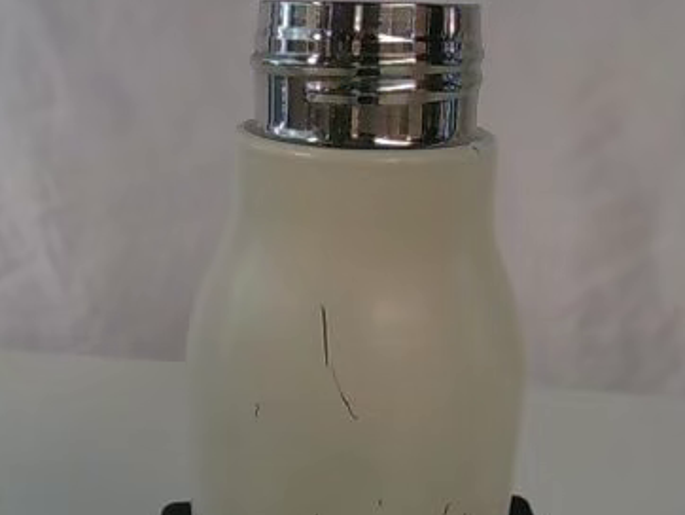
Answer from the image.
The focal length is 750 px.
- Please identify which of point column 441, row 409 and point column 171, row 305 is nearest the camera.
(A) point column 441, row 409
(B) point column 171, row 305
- A
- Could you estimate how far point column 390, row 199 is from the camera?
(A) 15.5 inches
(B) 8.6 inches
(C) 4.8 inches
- C
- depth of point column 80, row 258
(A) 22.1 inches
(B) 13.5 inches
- A
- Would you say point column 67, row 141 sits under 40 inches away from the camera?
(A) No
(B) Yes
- B
